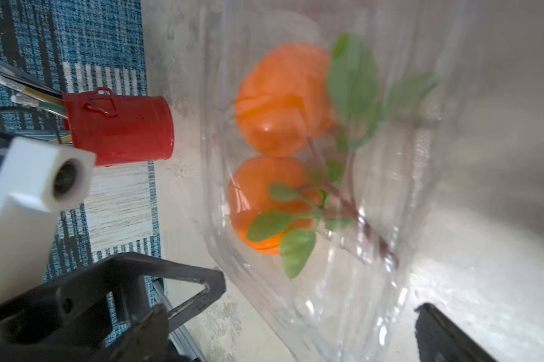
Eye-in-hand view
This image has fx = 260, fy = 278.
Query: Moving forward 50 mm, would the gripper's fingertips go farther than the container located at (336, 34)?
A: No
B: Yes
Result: A: No
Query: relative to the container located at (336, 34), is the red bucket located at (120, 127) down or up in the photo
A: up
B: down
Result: B: down
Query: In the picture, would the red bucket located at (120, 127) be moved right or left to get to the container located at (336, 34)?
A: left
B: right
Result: B: right
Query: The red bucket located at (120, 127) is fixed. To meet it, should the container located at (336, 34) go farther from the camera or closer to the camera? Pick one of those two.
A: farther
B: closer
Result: A: farther
